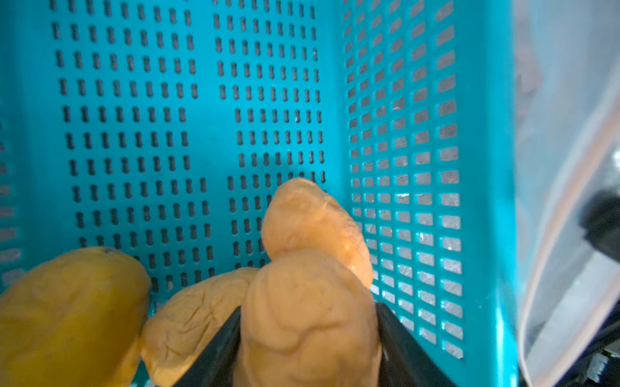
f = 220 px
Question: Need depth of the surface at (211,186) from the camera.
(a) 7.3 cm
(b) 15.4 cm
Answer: (b) 15.4 cm

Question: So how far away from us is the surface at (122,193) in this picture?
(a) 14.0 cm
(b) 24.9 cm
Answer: (a) 14.0 cm

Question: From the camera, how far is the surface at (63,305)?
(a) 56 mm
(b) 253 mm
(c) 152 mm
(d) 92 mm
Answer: (d) 92 mm

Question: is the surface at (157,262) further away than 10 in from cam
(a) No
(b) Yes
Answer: (a) No

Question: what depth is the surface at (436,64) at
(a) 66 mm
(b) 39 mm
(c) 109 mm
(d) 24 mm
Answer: (c) 109 mm

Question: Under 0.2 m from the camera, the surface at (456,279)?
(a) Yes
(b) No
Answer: (a) Yes

